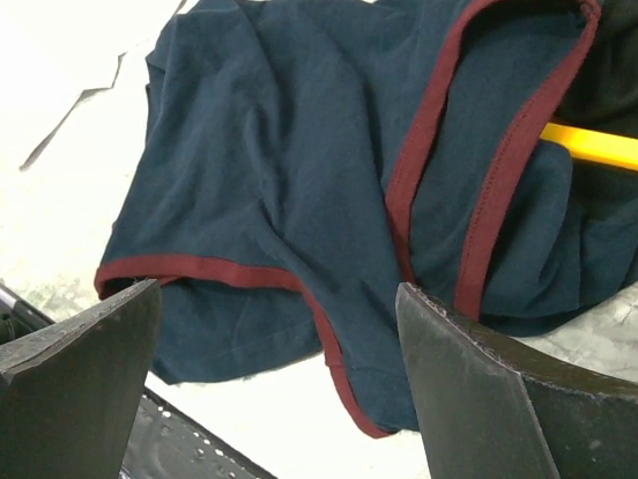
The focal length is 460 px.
In gripper-forward terms, how far away is the black garment at (608, 98) from the tips? Tell me briefly.
Answer: The gripper's remaining advance to be level with the black garment at (608, 98) is 13.0 centimeters.
Tell me if the black garment at (608, 98) is further right than the fingers.
Answer: yes
